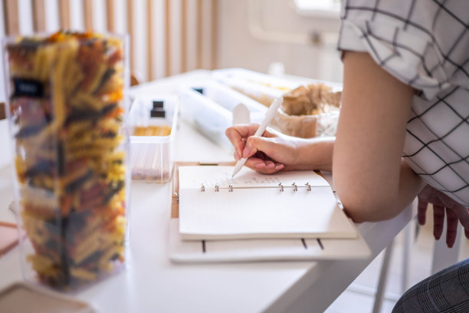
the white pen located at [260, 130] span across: 0.9 centimetres.
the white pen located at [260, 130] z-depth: 96.3 centimetres.
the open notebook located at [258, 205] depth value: 85.8 centimetres.
